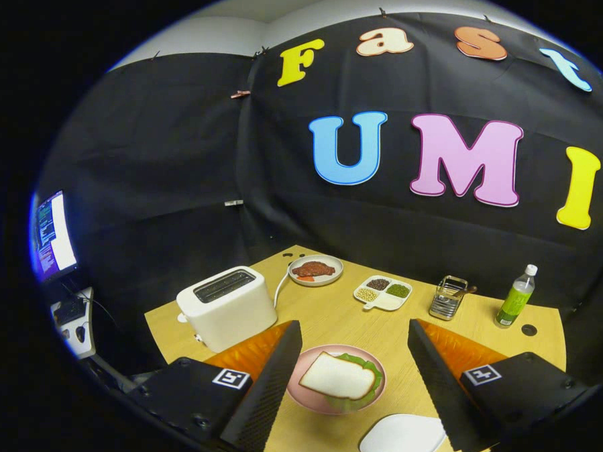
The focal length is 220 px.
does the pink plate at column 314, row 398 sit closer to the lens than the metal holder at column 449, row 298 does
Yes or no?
yes
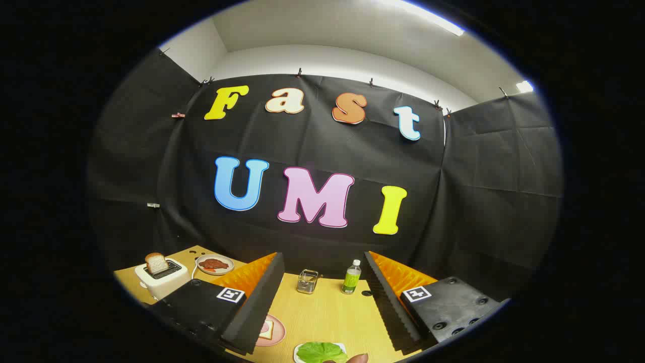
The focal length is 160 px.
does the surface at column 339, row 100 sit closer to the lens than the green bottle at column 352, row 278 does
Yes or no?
no
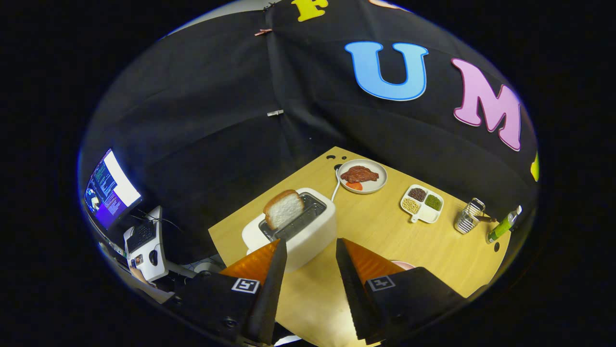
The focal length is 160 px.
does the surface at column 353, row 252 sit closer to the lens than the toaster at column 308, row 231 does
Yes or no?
yes
